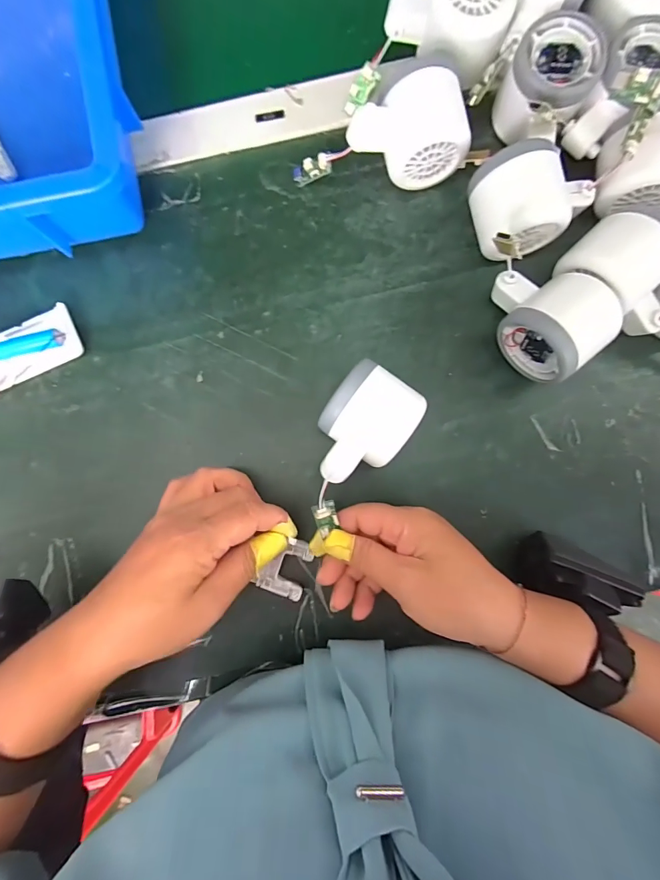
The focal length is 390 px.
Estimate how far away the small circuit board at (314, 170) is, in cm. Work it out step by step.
Edge pixels: (293, 180), (331, 162)
Actual size ~ 3.3 cm
Size in the image = sqrt((331 - 293)**2 + (180 - 162)**2) = 42 px
Distance from the camera = focal length * actual size / size in the image = 390 * 3.3 / 42 = 30.6 cm
